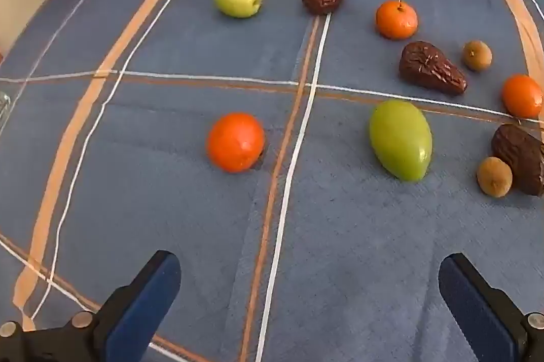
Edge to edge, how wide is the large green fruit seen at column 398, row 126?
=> 3.9 centimetres
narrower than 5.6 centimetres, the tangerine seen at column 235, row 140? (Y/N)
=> Y
